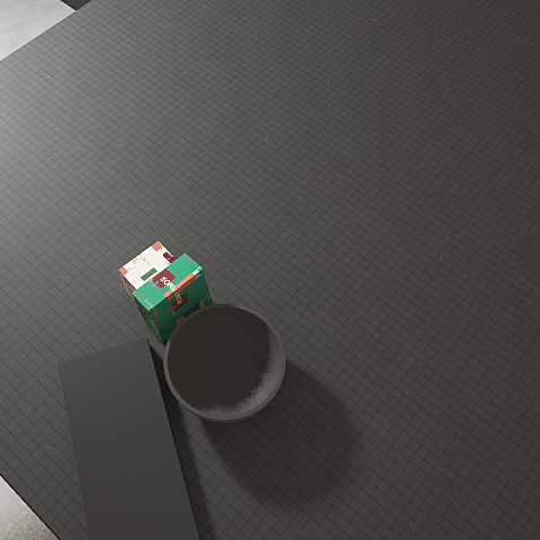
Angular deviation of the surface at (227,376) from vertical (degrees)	90°
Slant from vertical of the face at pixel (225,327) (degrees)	47°
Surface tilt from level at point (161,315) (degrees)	80°
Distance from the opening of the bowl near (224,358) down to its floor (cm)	4.3 cm
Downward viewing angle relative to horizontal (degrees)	62°
